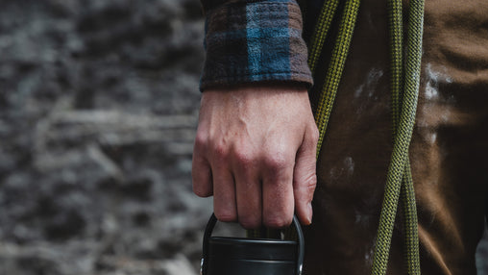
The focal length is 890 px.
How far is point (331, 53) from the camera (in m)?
0.697
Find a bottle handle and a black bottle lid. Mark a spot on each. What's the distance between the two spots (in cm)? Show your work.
Bottle handle: at (298, 236), depth ≈ 68.7 cm
Black bottle lid: at (252, 260), depth ≈ 66.7 cm
Difference in the image plane ≈ 3.9 cm
Depth difference = 68.7 - 66.7 = 2.0 cm
Straight-line distance = sqrt(difference in the image plane^2 + depth difference^2) = sqrt(3.9^2 + 2.0^2) = 4.4 cm
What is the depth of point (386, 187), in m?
0.668
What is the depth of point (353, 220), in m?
0.694
